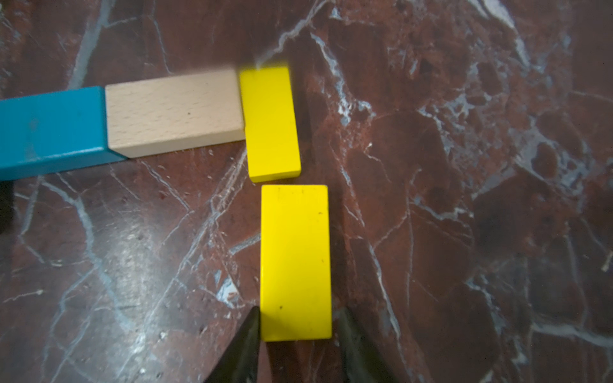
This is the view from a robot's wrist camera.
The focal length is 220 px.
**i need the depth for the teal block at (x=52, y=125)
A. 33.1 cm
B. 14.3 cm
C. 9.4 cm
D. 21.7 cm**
C.

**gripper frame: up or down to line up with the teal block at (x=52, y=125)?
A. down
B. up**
B.

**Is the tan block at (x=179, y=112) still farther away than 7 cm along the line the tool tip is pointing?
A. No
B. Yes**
A.

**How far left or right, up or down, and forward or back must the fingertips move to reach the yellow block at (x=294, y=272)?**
0.3 cm to the left; 1.9 cm up; 0.5 cm forward

